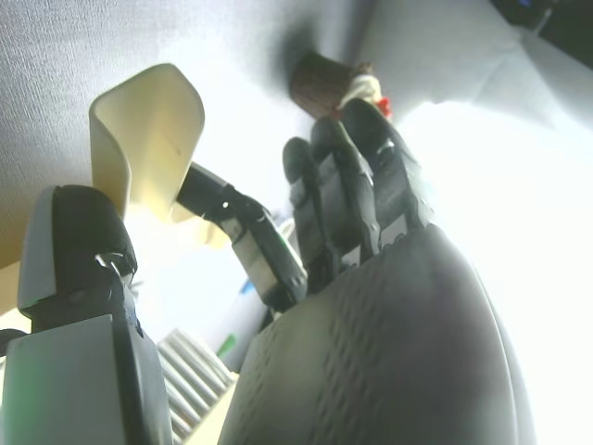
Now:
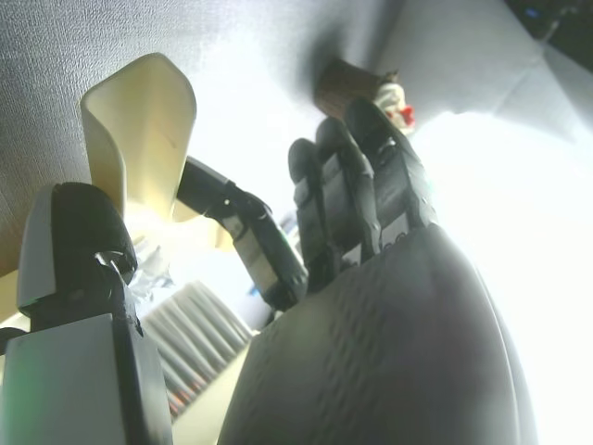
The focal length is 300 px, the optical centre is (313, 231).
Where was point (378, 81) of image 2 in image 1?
[351, 72]
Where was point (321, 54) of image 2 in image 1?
[292, 47]
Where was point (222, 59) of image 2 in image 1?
[184, 56]
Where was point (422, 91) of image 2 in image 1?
[398, 81]
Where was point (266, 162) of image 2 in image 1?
[244, 159]
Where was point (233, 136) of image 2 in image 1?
[205, 134]
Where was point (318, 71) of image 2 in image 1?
[291, 65]
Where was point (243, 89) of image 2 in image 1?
[210, 85]
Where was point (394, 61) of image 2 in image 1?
[372, 53]
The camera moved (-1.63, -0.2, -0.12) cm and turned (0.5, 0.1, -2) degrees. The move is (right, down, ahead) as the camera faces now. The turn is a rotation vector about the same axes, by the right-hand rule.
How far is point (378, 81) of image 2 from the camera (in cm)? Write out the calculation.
In image 1: (351, 72)
Lens distortion: small
Without the rotation = (351, 72) rotated by (-0.5, -0.1, 2) degrees = (356, 77)
Disparity in x = 356 − 378 = -22 px
Pixels from centre = 356 − 313 = 43 px
Depth = (focal length × move right − pixels from centre × move ahead) / disparity = (300 × (-1.63) − 43 × (-0.12)) / (-22) = (-489 − (-5.16)) / (-22) = -483.84 / (-22) = 22.0 cm
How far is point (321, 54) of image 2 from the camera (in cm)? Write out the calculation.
In image 1: (292, 47)
Lens distortion: small
Without the rotation = (292, 47) rotated by (-0.5, -0.1, 2) degrees = (298, 50)
Disparity in x = 298 − 321 = -23 px
Pixels from centre = 298 − 313 = -15 px
Depth = (focal length × move right − pixels from centre × move ahead) / disparity = (300 × (-1.63) − (-15) × (-0.12)) / (-23) = (-489 − 1.8) / (-23) = -490.8 / (-23) = 21.3 cm
